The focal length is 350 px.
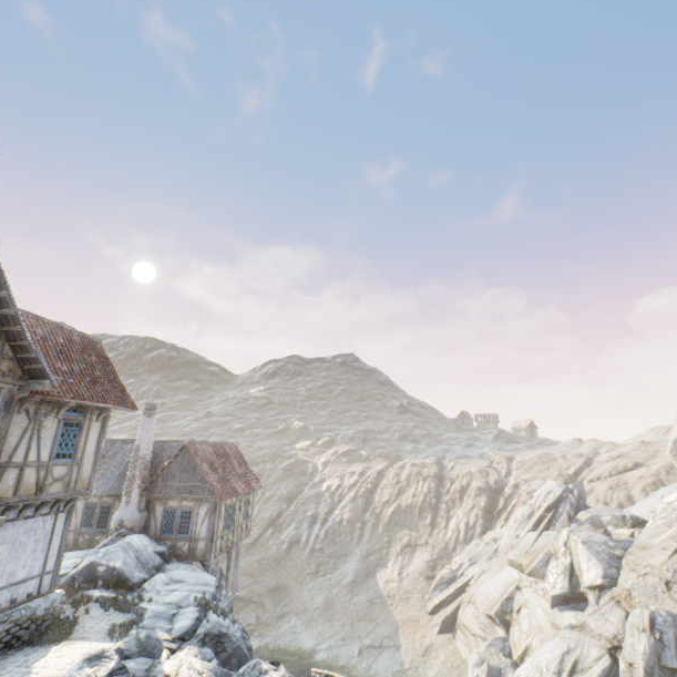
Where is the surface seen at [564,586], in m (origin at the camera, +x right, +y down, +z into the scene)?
(14.76, 16.26, 23.00)

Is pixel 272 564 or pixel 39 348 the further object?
pixel 272 564

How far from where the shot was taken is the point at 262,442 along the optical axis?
2812 inches

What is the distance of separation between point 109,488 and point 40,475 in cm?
1151

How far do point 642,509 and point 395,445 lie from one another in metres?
45.7

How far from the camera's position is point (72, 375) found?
12345 millimetres

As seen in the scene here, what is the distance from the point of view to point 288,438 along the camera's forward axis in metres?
76.5

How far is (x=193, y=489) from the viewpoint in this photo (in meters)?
19.5

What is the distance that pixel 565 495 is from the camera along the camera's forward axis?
100 feet

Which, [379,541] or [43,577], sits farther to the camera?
[379,541]

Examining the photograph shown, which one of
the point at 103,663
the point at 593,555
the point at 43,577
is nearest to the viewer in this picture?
the point at 103,663

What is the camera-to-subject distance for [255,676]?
28.3 ft

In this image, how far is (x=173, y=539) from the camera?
1894 cm

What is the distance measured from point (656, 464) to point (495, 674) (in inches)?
1334

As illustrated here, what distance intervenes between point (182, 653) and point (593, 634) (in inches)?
894

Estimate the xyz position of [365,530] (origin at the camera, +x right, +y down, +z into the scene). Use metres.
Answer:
(3.29, 23.80, 43.70)

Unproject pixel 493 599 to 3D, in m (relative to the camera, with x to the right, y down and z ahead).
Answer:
(11.99, 20.27, 27.25)

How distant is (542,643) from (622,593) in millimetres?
5805

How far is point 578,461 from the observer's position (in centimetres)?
5157

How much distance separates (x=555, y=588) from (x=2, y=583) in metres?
28.9

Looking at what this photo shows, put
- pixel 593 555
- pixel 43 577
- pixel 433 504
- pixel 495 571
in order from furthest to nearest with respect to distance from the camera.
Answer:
pixel 433 504
pixel 495 571
pixel 593 555
pixel 43 577

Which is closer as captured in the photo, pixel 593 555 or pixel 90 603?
pixel 90 603

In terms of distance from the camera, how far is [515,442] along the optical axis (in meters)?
77.2
